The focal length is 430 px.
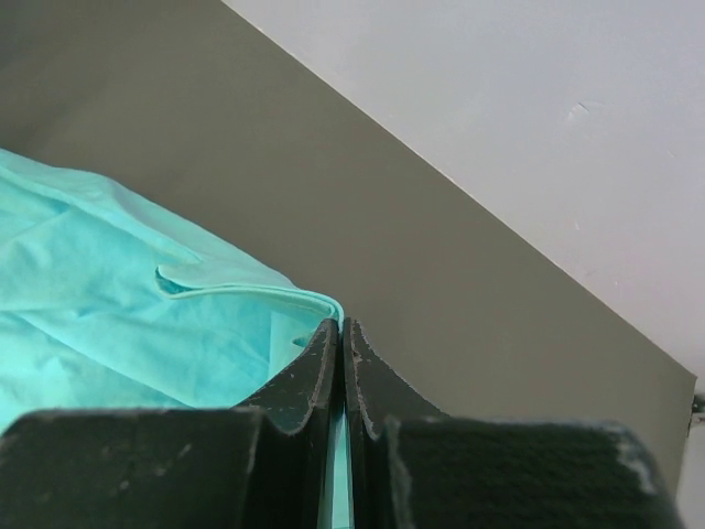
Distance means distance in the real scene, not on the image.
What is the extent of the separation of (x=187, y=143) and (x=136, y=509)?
1.531 feet

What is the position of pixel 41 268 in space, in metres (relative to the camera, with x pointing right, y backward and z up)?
(-0.249, -0.341, 0.000)

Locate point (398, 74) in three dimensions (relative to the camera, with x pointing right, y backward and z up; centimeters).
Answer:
(5.0, -47.3, 21.3)

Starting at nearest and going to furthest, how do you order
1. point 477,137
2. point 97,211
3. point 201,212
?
point 97,211
point 201,212
point 477,137

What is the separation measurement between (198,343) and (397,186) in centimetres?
28.2

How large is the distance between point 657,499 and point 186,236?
1.260 ft

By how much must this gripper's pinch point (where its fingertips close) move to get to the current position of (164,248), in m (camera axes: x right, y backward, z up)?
(-0.159, -0.223, 0.037)

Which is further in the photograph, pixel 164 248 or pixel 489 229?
pixel 489 229

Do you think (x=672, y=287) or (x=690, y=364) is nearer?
(x=672, y=287)

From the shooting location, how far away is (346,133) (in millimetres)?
516

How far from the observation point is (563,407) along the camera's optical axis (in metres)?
0.479

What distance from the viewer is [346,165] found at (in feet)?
1.638

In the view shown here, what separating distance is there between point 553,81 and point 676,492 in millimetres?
477

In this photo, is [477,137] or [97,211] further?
[477,137]

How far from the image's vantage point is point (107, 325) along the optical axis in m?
0.360

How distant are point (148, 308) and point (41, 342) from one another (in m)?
0.082

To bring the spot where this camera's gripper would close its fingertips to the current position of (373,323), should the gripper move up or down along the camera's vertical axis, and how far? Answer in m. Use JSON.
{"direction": "down", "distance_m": 0.036}

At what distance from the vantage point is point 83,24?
1.487 ft

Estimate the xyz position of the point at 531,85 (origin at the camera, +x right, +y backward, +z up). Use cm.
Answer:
(16.9, -40.4, 17.2)

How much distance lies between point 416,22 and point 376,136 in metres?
0.140

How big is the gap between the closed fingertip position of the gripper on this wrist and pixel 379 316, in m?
0.300

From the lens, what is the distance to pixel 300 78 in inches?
20.58

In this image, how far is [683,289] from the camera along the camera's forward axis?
0.476 metres

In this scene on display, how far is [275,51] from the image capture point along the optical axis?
52.6 cm

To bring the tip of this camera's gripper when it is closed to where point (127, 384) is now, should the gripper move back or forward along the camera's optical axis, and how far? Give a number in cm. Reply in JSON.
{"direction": "forward", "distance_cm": 20.3}

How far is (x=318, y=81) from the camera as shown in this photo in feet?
1.743

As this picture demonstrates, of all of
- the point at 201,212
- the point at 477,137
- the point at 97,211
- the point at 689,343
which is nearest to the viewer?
the point at 97,211
